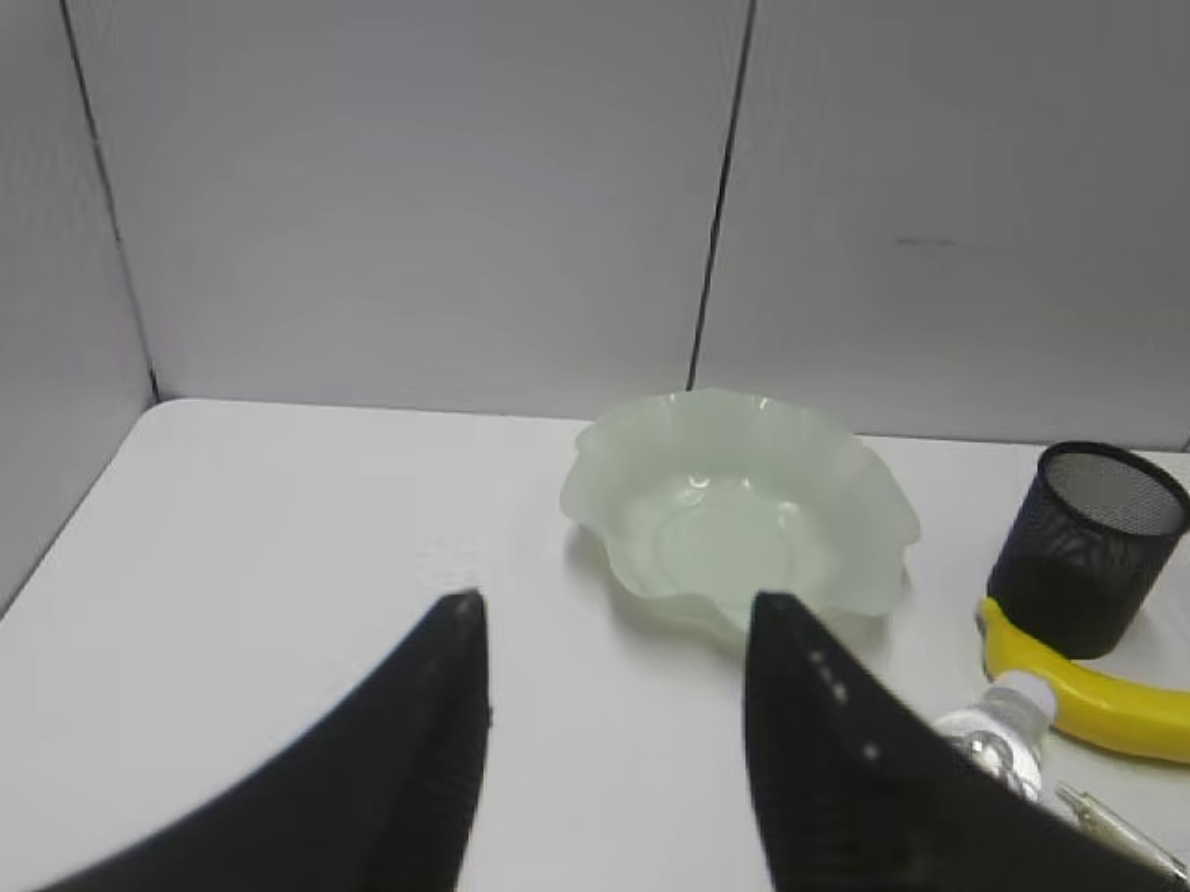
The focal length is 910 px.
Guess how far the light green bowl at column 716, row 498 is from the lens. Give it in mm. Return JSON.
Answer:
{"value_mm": 641}
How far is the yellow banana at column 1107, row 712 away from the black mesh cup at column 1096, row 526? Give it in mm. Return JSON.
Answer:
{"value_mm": 96}
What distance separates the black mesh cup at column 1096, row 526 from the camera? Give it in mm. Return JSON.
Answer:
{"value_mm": 498}
